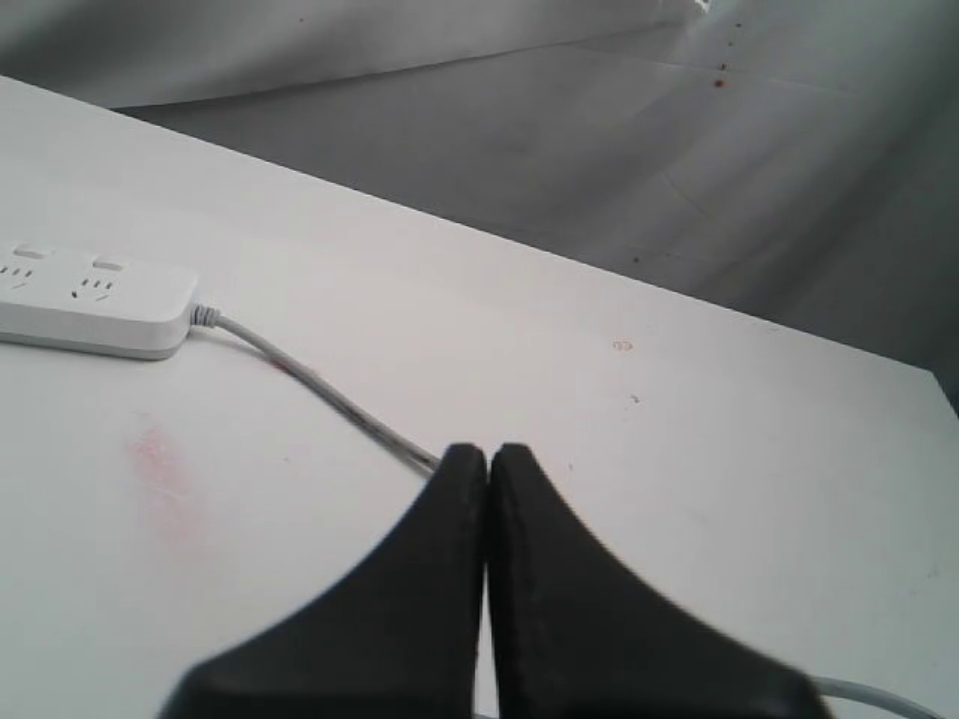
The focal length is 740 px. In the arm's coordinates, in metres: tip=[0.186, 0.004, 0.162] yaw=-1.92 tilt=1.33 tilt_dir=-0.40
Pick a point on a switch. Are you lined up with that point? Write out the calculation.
Switch: at (24, 250)
Spot straight below the gripper: below the image
Offset right in the image ≈ -0.231 m
Offset up in the image ≈ 0.307 m
Image right, in the arm's axes = (cos(yaw), sin(yaw)) = (cos(-1.92), sin(-1.92)) = (-0.342, -0.940)
Image up, in the arm's axes = (-sin(yaw), cos(yaw)) = (0.940, -0.342)
Move = offset right × image right + offset up × image up = -0.231 × (-0.342, -0.940) + 0.307 × (0.940, -0.342) = (0.368, 0.112) m
New position = tip + move = (0.186, 0.004) + (0.368, 0.112) = (0.554, 0.116) m
Length of the move = √(0.368² + 0.112²) = 0.385 m
Lined up (within 0.02 m)? 0.385 ≥ 0.02, so no
